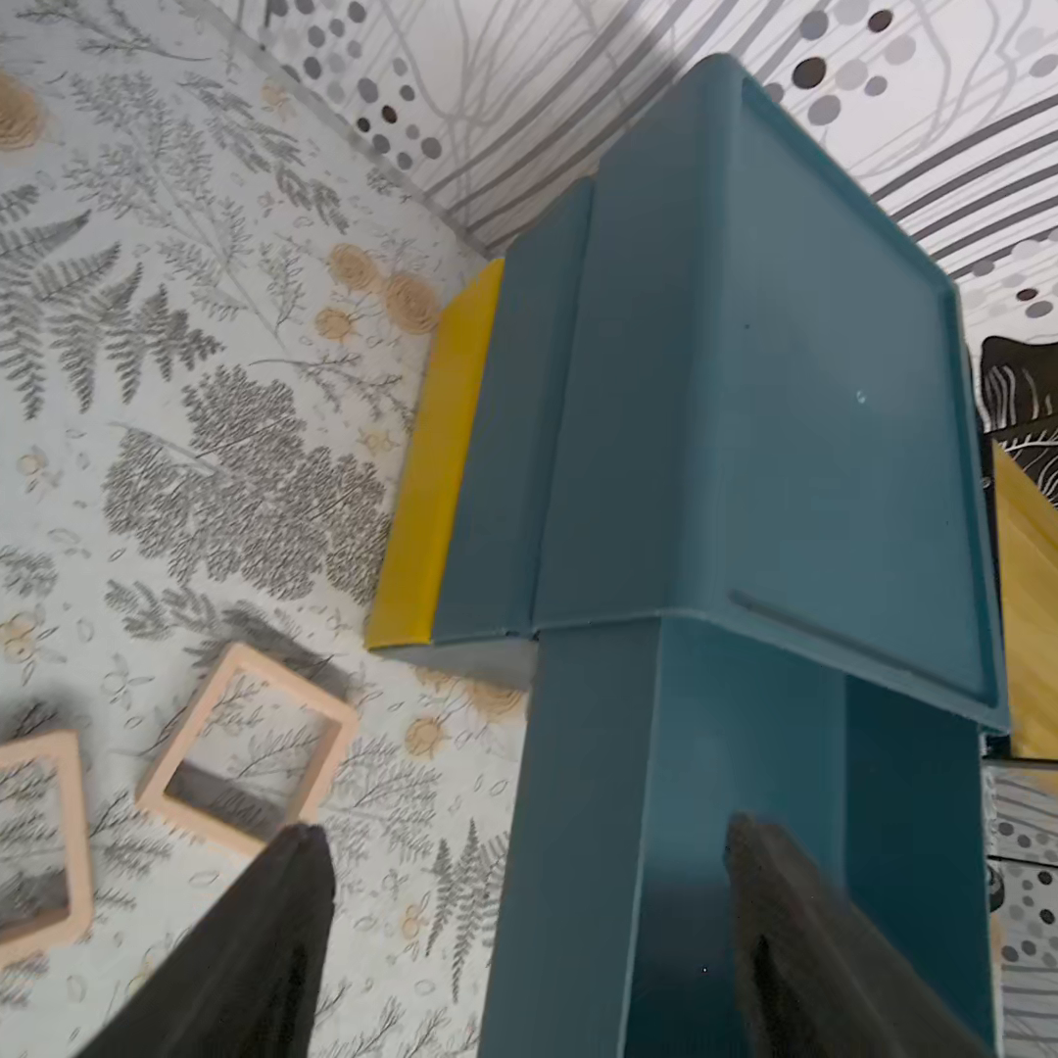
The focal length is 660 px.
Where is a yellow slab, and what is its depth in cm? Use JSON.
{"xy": [462, 337], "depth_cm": 37.0}
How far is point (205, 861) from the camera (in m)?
0.292
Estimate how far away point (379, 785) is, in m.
0.341
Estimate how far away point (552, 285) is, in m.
0.297
